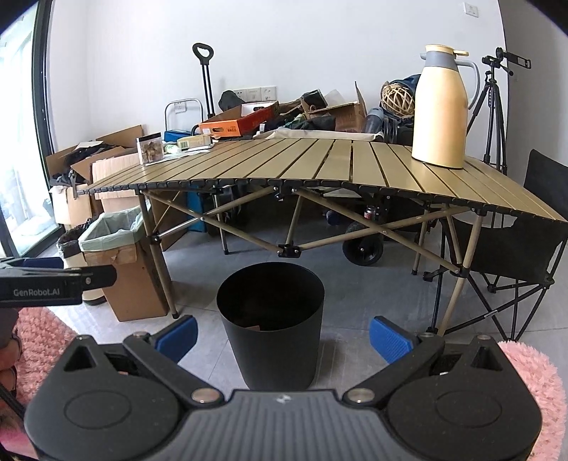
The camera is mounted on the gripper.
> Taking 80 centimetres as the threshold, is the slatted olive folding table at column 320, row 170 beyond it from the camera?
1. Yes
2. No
2. No
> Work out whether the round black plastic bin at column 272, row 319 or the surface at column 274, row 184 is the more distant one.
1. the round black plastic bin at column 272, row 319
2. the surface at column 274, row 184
1. the round black plastic bin at column 272, row 319
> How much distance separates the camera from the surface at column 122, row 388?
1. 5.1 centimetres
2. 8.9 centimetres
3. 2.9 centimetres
1. 5.1 centimetres
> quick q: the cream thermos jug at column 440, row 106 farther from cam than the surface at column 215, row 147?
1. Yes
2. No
2. No
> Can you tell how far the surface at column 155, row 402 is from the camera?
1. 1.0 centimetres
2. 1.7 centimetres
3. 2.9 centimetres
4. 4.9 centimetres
4. 4.9 centimetres
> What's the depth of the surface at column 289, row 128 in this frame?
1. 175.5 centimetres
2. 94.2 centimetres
2. 94.2 centimetres
